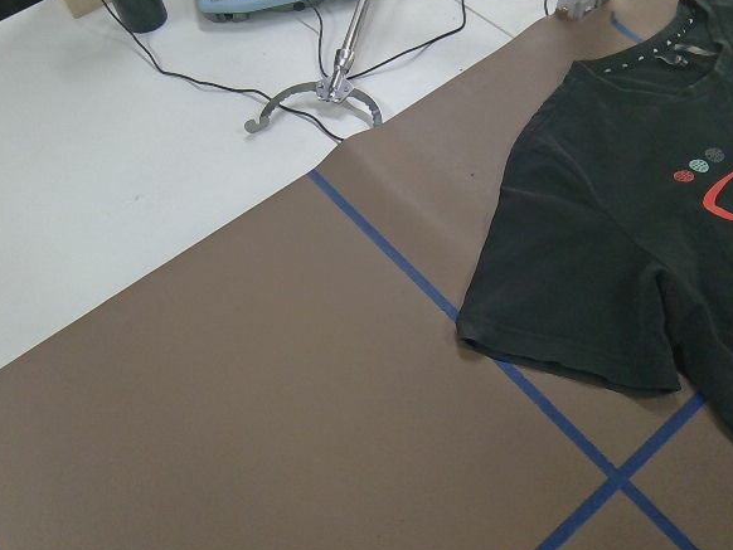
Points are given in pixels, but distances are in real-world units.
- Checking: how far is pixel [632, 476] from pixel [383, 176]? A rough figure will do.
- 350 millimeters.
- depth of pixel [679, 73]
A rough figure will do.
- 634 millimeters.
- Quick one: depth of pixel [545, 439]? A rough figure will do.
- 449 millimeters.
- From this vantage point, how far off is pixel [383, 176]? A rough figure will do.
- 595 millimeters.
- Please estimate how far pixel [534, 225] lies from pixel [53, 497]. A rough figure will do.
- 468 millimeters.
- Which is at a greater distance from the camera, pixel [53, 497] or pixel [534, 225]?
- Pixel [534, 225].
